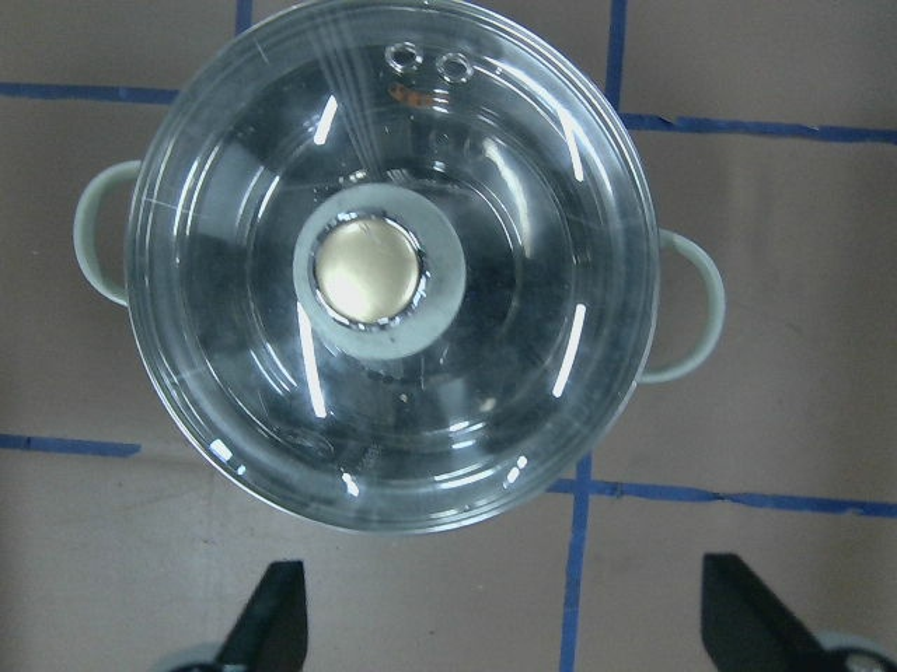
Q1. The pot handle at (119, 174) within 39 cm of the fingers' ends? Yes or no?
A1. yes

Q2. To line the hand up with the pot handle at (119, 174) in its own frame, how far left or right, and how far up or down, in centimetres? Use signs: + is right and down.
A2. (-17.0, -11.7)

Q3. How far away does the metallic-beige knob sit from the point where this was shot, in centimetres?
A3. 23.1

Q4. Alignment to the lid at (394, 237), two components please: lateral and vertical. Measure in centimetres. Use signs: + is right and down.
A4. (-3.2, -8.4)

